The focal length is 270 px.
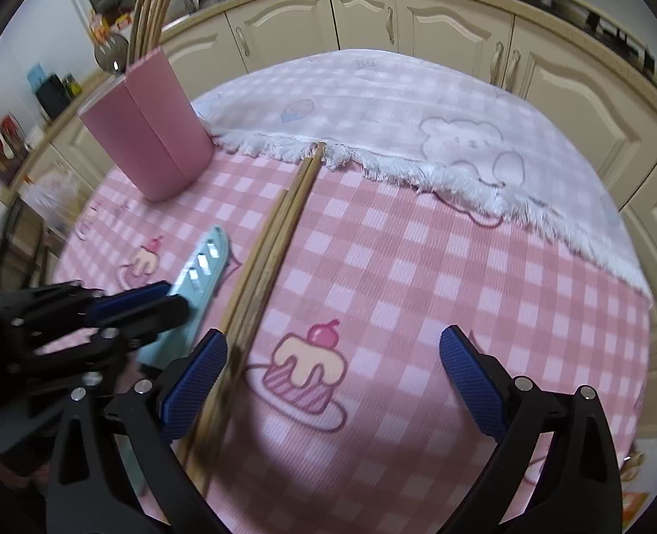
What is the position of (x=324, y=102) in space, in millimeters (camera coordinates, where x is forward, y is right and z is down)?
(199, -4, -142)

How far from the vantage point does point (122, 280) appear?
16.3 cm

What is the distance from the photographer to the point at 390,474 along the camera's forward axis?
0.298 feet

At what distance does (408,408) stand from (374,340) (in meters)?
0.036

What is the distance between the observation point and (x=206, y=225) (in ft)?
0.548

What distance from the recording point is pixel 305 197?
160 millimetres

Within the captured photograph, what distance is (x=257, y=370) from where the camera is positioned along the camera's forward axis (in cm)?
12.2

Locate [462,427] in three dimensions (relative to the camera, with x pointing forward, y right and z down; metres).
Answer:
(0.094, 0.059, 0.074)

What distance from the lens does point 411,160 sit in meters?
0.154

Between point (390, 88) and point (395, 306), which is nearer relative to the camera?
point (395, 306)

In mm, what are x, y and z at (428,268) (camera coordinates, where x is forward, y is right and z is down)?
(128, 50, 1)

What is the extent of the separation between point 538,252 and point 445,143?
9.5cm

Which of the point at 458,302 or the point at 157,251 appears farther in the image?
the point at 157,251

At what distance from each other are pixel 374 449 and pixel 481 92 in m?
0.285

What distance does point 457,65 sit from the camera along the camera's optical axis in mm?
502

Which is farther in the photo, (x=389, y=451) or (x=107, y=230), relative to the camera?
(x=107, y=230)

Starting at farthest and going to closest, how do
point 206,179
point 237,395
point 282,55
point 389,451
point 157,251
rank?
point 282,55
point 206,179
point 157,251
point 237,395
point 389,451

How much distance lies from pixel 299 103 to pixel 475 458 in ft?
0.922

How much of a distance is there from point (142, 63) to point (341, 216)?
169 millimetres

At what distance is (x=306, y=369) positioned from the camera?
119mm

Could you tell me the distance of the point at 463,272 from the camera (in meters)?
0.124

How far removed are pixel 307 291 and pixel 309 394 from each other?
5.2 cm

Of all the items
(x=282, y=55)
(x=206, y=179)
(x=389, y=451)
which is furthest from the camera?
(x=282, y=55)
